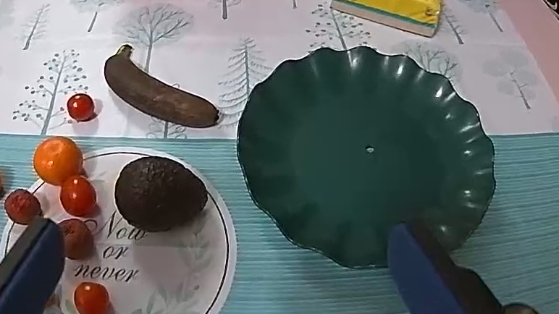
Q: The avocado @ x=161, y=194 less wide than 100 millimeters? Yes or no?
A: yes
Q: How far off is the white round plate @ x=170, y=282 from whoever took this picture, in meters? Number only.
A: 0.315
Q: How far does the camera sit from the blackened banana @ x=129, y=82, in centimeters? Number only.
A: 41.6
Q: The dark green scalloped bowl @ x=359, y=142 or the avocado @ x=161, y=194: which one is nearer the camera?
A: avocado
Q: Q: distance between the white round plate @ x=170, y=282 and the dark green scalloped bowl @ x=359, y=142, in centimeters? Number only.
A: 20.6
